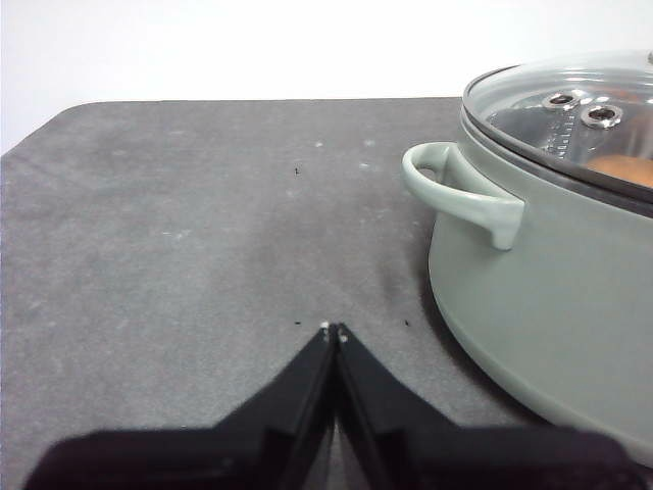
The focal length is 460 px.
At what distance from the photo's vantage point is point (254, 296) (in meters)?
0.337

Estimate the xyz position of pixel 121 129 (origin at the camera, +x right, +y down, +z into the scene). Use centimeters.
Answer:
(-28.6, -15.7, 62.8)

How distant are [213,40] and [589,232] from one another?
0.659m

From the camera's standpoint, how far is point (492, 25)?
0.710 m

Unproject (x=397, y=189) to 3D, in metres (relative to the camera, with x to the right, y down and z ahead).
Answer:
(0.065, -0.058, 0.476)

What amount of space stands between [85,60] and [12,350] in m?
0.559

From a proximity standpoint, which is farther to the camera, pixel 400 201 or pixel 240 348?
pixel 400 201

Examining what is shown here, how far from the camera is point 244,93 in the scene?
0.739 meters

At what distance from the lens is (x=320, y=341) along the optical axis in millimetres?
117

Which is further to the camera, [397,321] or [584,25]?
[584,25]

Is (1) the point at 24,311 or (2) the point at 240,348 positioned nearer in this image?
(2) the point at 240,348

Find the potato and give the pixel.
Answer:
[623, 168]

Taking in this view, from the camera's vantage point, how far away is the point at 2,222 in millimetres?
421

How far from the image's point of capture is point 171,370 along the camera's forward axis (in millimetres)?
280

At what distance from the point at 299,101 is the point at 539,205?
0.593m

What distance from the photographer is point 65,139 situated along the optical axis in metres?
0.597

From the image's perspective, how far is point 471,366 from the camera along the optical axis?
0.916 ft

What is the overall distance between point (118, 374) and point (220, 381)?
6.2 cm
